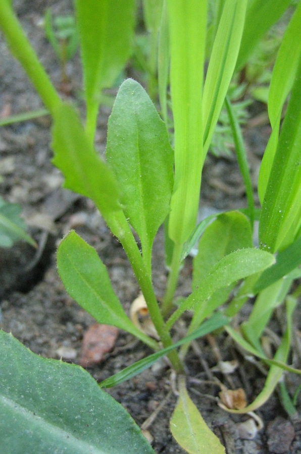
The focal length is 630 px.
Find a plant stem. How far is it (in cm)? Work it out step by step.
Position in the image: (143, 283)
Edges: (116, 214), (180, 373)
Apparent span = √((180 - 116)² + (373 - 214)²) = 171 px
Physical span ≈ 2.4 cm
Distance = focal length × physical span / apparent span = 630 × 2.4 / 171 = 8.8 cm
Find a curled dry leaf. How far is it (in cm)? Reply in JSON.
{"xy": [142, 317], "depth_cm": 11.4}
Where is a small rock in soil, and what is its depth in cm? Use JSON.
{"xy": [97, 343], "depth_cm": 11.0}
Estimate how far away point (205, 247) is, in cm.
10.0
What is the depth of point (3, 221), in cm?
11.8
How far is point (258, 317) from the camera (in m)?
0.11
